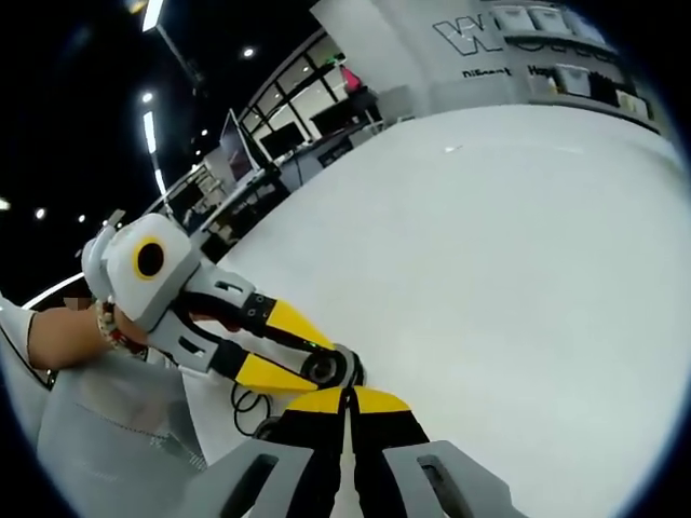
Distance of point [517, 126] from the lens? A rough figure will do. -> About 33 centimetres.
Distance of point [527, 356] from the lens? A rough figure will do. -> About 9 centimetres.
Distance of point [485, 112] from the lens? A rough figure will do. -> About 52 centimetres.
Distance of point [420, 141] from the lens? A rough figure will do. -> About 49 centimetres.
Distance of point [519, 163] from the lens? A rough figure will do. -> About 23 centimetres.
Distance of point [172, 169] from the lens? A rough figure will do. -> About 338 centimetres.
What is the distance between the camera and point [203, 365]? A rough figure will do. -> 11 centimetres or so.
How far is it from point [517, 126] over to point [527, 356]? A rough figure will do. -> They're about 54 centimetres apart.
